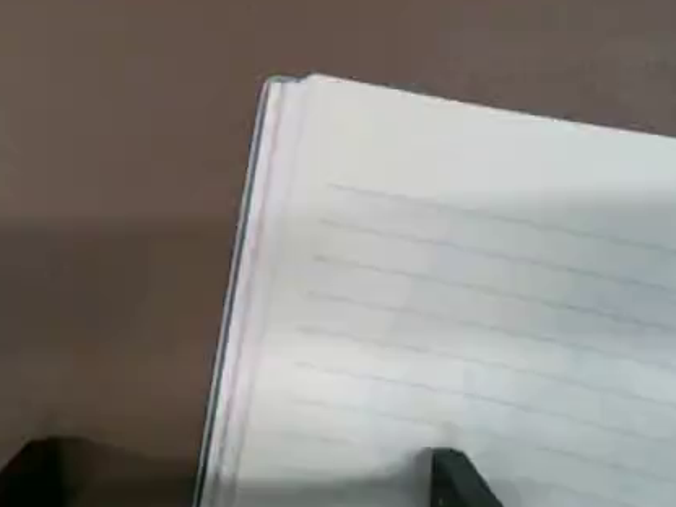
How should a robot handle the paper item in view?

Grip it gently by its edge so the sheets don't crease or tear.

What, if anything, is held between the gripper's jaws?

Nothing appears to be gripped between the jaws.

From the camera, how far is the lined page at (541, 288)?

13.9 centimeters

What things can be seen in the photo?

An open lined notebook on a brown surface, with dark gripper tips at the bottom edge.

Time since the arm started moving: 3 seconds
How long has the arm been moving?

3 seconds

